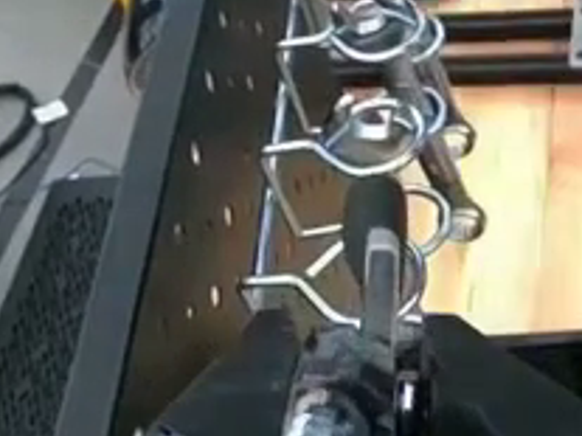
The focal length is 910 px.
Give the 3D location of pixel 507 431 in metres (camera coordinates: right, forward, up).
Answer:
(0.017, 0.074, -0.017)

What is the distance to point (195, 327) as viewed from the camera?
23.1cm

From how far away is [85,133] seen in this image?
7.161 ft

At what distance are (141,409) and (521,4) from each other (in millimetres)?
708

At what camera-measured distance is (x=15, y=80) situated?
94.61 inches

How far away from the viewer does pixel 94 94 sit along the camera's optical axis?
2.27 meters

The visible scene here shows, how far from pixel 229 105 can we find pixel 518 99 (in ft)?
1.83

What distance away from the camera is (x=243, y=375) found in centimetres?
8.5

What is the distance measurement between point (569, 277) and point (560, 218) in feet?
0.18

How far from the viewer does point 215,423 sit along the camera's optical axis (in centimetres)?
7.5

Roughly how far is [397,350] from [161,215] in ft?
0.43

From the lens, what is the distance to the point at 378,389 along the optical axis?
0.09 meters

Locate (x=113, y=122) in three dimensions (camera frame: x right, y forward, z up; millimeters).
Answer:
(-426, 2180, 230)

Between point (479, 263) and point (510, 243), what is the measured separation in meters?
0.03

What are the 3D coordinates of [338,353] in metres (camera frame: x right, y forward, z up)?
(0.005, 0.096, -0.014)

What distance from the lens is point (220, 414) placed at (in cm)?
7.7

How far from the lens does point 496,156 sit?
0.75 meters
